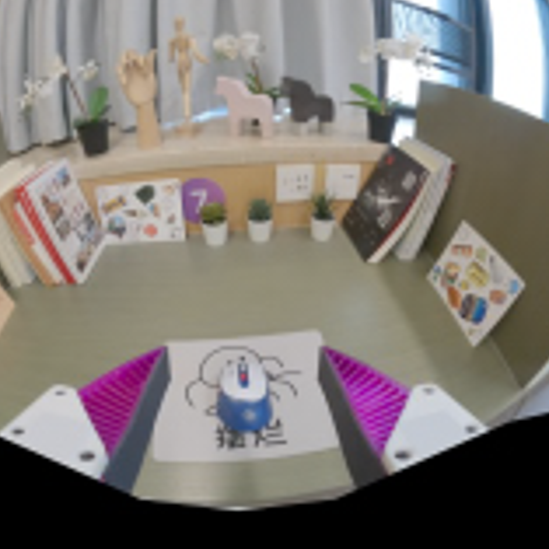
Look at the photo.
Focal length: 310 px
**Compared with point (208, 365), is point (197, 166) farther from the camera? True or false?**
True.

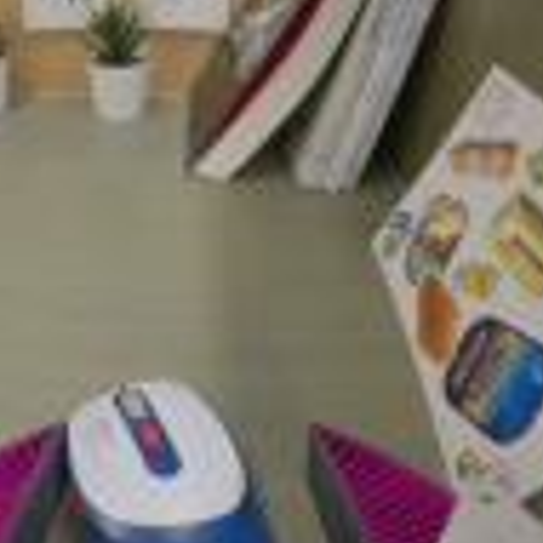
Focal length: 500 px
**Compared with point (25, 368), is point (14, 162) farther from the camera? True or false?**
True.

